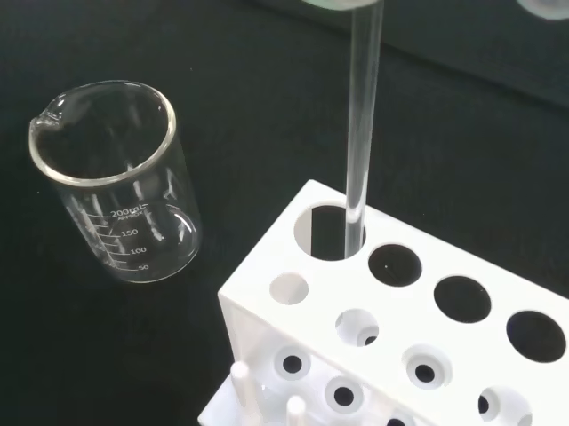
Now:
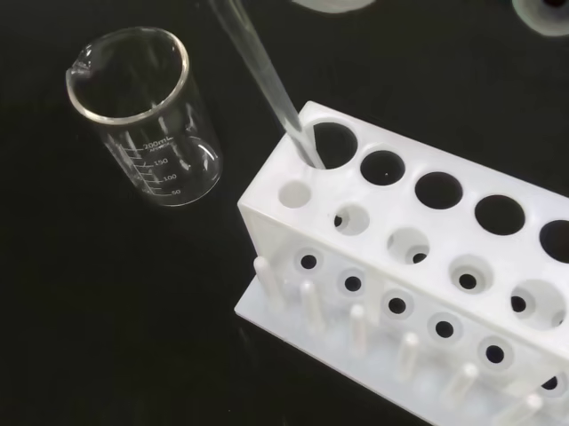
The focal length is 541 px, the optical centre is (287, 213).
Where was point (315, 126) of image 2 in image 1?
[314, 209]
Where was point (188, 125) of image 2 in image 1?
[166, 192]
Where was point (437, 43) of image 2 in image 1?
[443, 129]
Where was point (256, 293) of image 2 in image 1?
[227, 399]
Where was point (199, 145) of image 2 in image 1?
[176, 215]
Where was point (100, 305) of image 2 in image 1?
[34, 400]
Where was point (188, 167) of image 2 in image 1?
[162, 238]
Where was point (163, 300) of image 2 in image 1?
[112, 399]
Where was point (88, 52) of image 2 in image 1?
[60, 102]
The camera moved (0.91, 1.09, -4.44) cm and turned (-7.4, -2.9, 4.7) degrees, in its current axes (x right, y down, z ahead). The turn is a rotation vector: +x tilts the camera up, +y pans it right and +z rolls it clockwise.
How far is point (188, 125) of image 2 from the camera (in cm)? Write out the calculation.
In image 1: (166, 192)
Lens distortion: small
With the camera's turn undone = (166, 192) rotated by (7.4, 2.9, -4.7) degrees = (189, 131)
Shift in y = 131 - 125 = 6 px, too small to triangulate
Estimated depth ~ 31.8 cm
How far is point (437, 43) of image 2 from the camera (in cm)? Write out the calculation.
In image 1: (443, 129)
Lens distortion: small
With the camera's turn undone = (443, 129) rotated by (7.4, 2.9, -4.7) degrees = (468, 39)
Shift in x = 468 - 437 = 31 px
Pixels from centre = 468 - 287 = 181 px
Depth = (focal length * move right - pixels from centre * move ahead) / shift = (541 * 0.91 - 181 * (-4.44)) / 31 = (492.31 - (-803.64)) / 31 = 1295.95 / 31 = 41.8 cm
